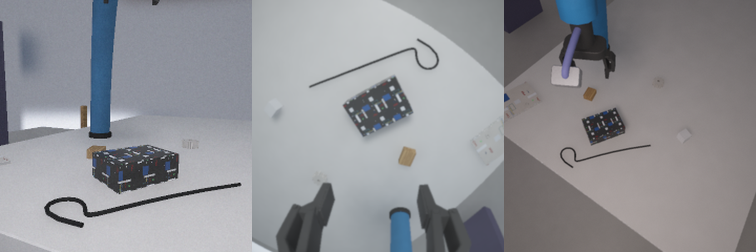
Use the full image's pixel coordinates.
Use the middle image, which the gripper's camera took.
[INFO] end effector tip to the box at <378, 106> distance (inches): 11.0
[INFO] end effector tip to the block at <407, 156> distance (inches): 13.9
